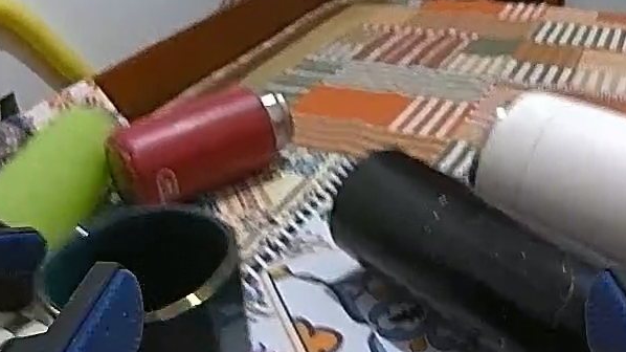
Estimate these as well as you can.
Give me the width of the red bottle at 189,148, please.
Just about 6.4 cm.
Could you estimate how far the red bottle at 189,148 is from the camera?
Depth: 40.8 cm.
